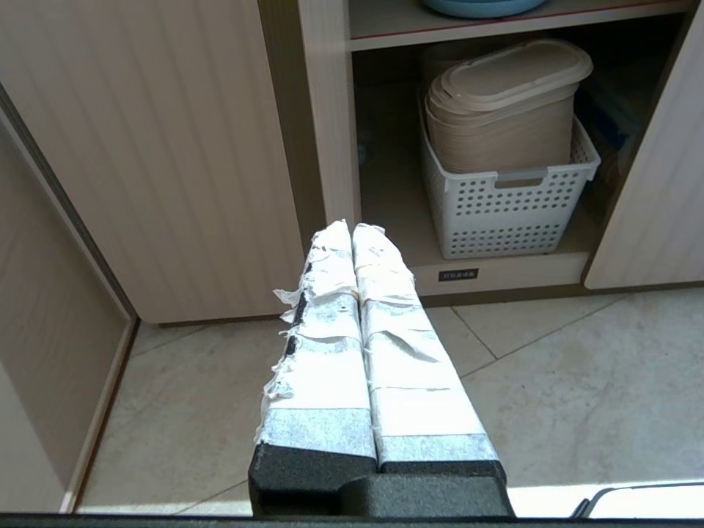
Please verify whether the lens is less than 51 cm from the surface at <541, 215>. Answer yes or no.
No
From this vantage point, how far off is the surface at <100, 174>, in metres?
0.688 m
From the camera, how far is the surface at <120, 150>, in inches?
26.2 in
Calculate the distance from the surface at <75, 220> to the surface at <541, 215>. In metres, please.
0.801 m
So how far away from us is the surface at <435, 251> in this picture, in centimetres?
94.8 cm
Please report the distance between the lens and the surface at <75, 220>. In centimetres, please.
75.0 cm
